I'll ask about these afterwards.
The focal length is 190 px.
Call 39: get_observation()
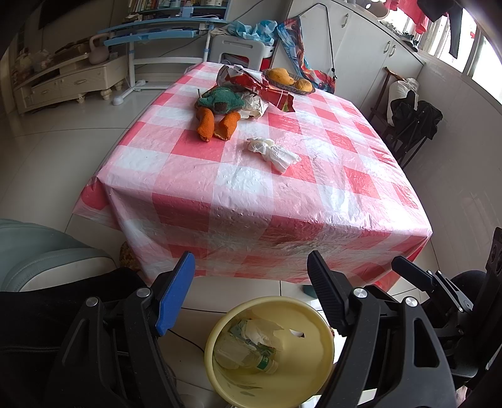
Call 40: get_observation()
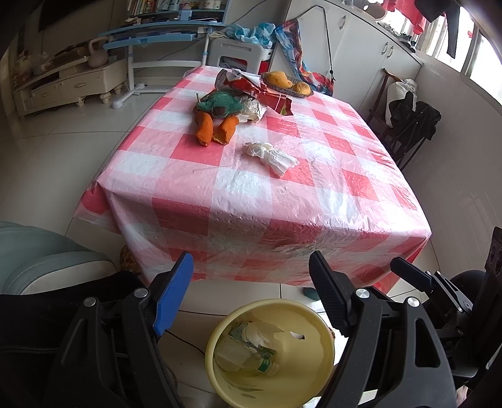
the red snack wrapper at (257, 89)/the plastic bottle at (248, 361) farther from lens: plastic bottle
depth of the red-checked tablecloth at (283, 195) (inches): 8
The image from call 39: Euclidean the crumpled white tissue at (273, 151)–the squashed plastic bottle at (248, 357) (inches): 18
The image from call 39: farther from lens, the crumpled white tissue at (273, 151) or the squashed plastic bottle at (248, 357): squashed plastic bottle
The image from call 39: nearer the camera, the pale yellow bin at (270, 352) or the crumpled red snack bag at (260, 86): crumpled red snack bag
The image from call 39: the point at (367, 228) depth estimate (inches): 8
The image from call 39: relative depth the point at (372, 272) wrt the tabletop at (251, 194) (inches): 5
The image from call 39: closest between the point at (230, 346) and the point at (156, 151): point at (156, 151)
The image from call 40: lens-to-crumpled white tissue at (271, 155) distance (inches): 8
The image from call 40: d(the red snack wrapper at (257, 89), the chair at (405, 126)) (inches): 47
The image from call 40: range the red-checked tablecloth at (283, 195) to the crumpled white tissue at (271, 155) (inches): 2
